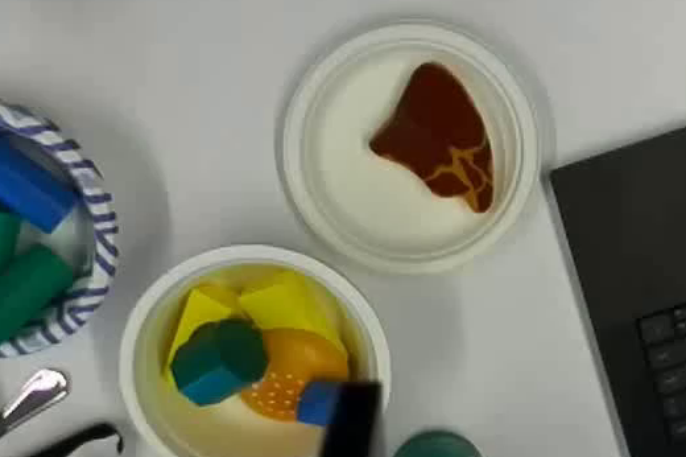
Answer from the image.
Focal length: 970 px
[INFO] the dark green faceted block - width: 0.056 m
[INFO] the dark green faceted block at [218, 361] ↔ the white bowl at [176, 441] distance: 0.073 m
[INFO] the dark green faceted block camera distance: 0.546 m
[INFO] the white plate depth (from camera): 0.593 m
